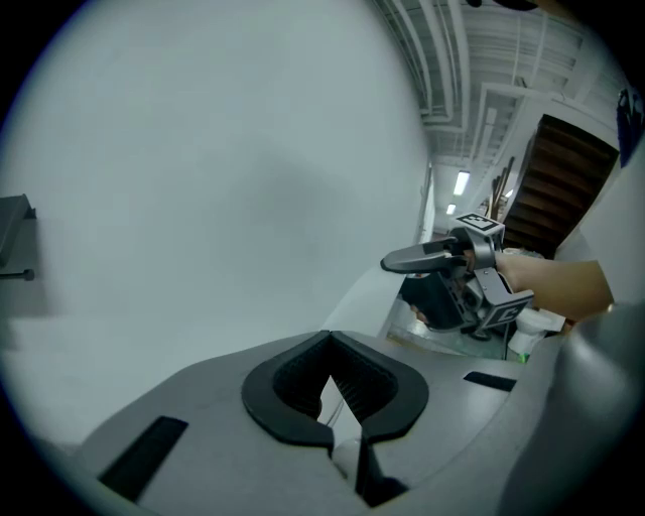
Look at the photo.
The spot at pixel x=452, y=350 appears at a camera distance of 98.6 centimetres.
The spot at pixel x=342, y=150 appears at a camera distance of 43.1 centimetres.
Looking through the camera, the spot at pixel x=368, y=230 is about 72.8 centimetres away.
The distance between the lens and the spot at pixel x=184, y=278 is 21.1 centimetres.
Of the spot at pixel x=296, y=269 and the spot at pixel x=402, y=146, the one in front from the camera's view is the spot at pixel x=296, y=269.
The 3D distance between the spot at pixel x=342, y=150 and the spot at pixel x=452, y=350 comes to 164.6 centimetres.
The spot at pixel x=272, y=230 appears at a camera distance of 33.3 centimetres.
